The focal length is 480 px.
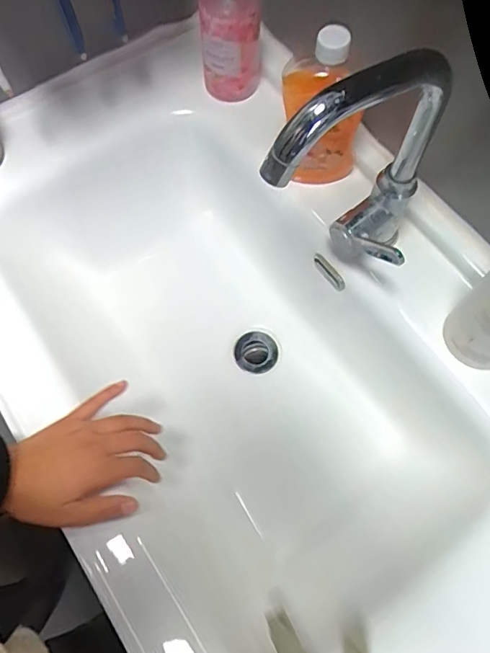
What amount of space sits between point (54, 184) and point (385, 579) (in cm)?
56.9

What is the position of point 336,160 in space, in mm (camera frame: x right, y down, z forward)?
(102, -184, 526)

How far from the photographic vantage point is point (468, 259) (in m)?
0.52

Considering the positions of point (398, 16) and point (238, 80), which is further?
point (398, 16)

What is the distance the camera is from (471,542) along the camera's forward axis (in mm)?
439

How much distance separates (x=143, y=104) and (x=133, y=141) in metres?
0.05

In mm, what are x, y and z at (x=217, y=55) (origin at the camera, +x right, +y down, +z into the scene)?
(-33, -321, 565)

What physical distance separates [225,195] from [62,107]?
0.23 metres

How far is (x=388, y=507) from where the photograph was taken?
1.635ft

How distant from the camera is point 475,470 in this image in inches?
18.86

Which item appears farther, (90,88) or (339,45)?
(90,88)

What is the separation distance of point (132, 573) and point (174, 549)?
4.8 cm

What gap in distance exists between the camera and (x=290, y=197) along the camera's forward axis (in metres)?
0.63

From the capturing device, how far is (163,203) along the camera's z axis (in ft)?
2.08

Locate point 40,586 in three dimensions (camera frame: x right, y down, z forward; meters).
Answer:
(-0.282, 0.359, 0.657)

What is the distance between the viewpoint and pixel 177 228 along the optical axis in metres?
0.65

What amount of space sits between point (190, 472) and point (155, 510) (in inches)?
3.01

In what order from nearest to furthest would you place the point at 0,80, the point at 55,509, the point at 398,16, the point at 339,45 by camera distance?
the point at 55,509 < the point at 339,45 < the point at 0,80 < the point at 398,16

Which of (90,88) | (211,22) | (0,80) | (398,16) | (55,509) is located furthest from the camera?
(398,16)

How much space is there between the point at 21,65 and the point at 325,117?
0.47 meters

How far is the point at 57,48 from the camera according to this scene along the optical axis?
0.59 metres

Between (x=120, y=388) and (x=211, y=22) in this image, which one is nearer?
(x=120, y=388)

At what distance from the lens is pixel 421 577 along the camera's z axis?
1.421ft
